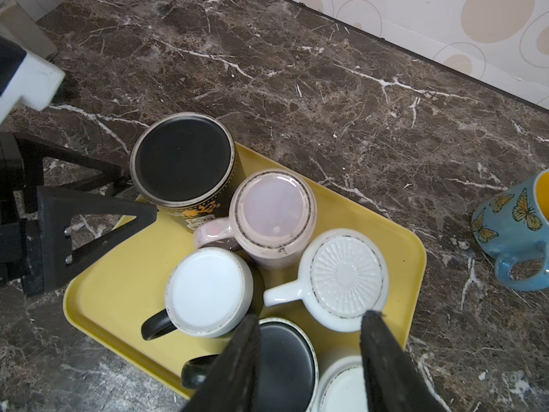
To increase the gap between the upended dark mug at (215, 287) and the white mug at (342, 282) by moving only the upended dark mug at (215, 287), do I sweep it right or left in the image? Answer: Left
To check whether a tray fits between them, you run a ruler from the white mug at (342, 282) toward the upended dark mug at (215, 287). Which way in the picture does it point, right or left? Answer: Left
